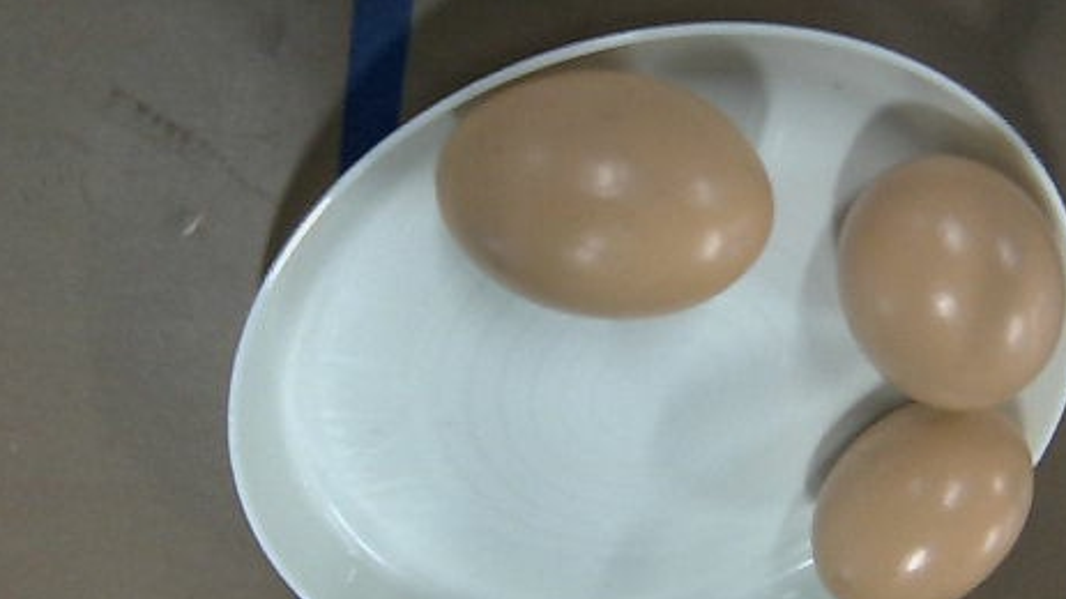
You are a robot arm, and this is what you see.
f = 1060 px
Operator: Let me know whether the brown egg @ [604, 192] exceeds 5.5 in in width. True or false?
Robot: False.
